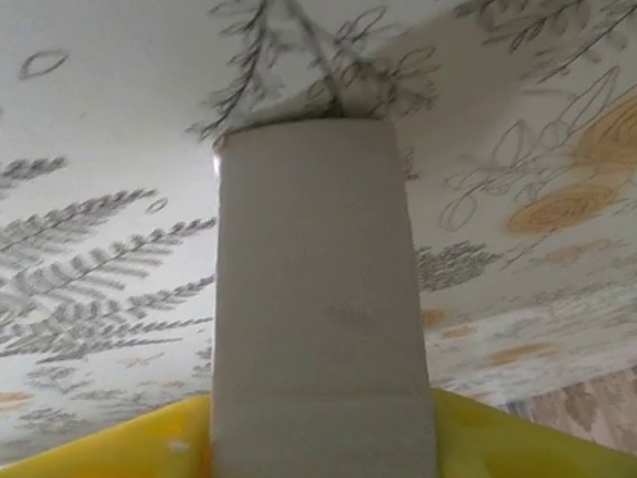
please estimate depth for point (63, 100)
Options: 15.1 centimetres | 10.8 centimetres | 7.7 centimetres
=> 7.7 centimetres
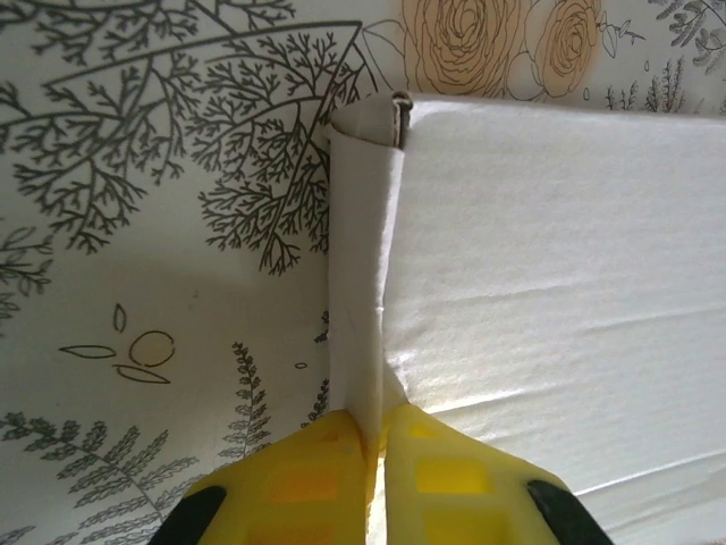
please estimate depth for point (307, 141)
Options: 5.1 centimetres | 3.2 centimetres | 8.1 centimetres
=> 8.1 centimetres
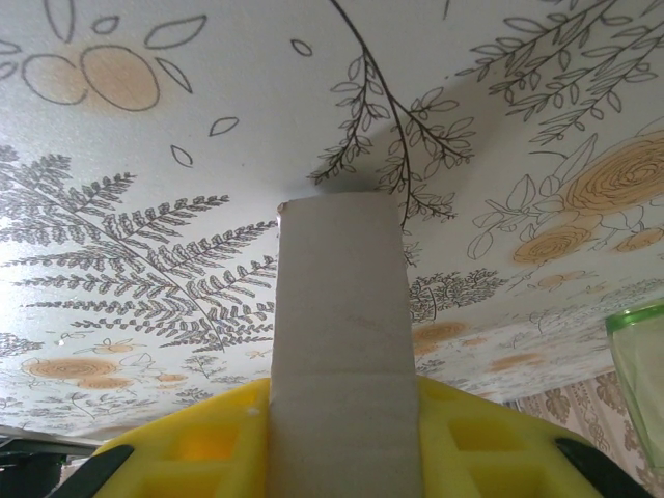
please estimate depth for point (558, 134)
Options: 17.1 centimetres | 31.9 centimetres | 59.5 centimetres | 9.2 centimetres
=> 9.2 centimetres
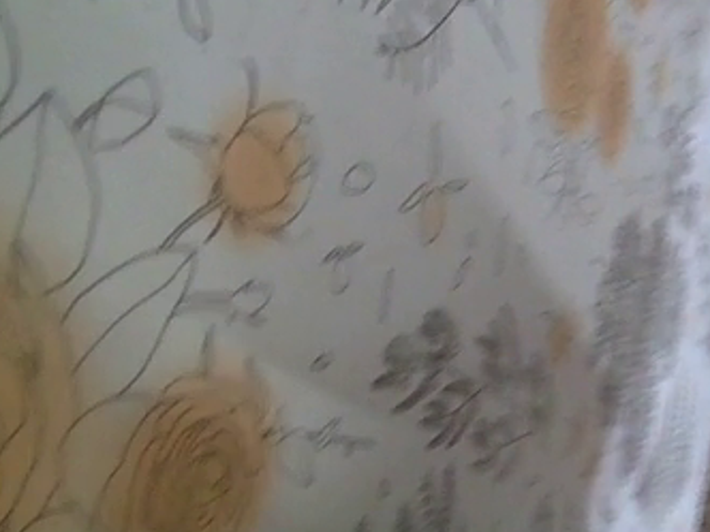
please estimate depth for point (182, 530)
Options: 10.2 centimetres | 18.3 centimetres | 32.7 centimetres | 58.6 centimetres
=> 10.2 centimetres
